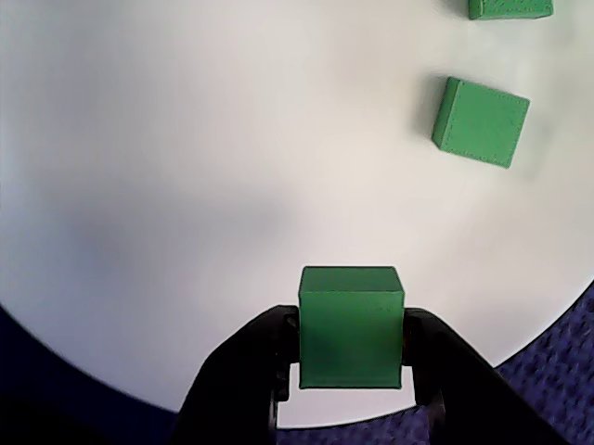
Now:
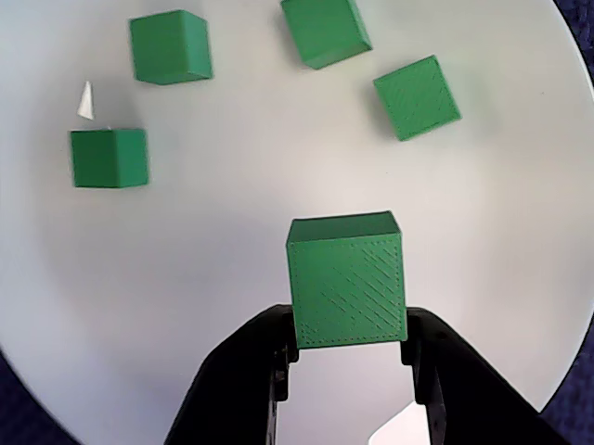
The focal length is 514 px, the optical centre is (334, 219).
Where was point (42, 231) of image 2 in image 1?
[31, 45]
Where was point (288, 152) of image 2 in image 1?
[357, 26]
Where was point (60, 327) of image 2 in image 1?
[14, 160]
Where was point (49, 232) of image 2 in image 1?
[39, 47]
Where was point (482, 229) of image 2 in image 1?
[528, 173]
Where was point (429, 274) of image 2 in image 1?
[463, 202]
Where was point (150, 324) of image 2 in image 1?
[125, 176]
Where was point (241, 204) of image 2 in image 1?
[284, 64]
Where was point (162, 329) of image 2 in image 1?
[138, 185]
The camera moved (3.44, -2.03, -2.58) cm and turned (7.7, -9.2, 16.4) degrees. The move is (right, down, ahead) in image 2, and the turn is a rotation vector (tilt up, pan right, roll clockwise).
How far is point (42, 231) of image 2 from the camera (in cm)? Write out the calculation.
Match in image 1: (31, 45)
Lens distortion: too large to triangulate
Depth: about 21.2 cm
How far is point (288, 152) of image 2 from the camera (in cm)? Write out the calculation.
Match in image 1: (357, 26)
Lens distortion: too large to triangulate
Depth: about 18.6 cm
